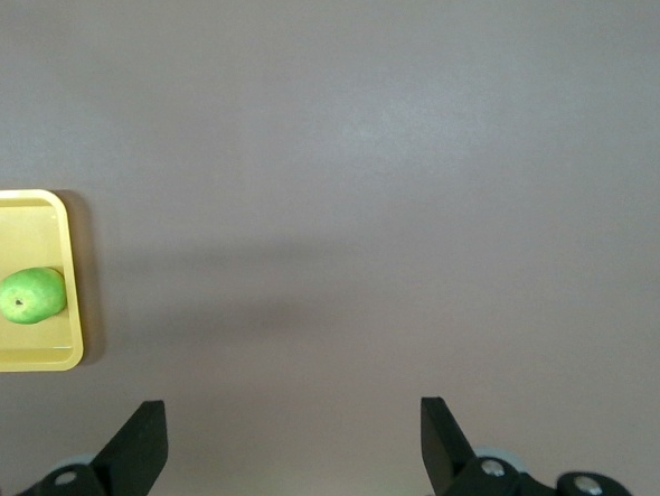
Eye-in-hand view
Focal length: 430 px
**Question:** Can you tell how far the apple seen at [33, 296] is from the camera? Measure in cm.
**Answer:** The apple seen at [33, 296] sits about 56.3 cm away.

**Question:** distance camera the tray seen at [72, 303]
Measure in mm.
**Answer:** It's 607 mm away.

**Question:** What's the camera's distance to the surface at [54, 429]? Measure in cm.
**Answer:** 67.4 cm from the camera.

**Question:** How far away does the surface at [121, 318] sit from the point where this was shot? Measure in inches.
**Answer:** Estimated at 25.2 in.

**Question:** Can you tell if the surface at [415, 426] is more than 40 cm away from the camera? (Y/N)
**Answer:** Y

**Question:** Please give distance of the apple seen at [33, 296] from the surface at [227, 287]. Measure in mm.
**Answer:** Approximately 254 mm.

